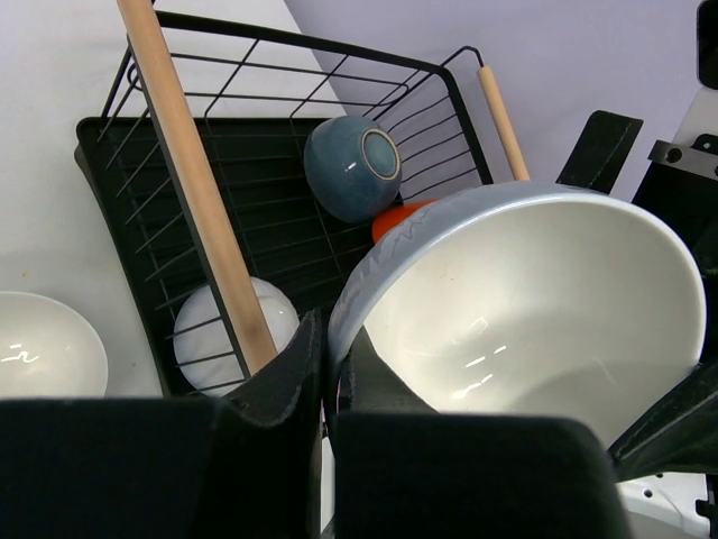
Tell me the width of the blue bowl seen at 352,163 in the real world. No need to be exact.
12 cm
What distance separates the blue bowl seen at 352,163 from the camera? No need to be exact.
51 cm
Which of the dish rack and the white bowl seen at 53,356 is the camera farther from?
The dish rack
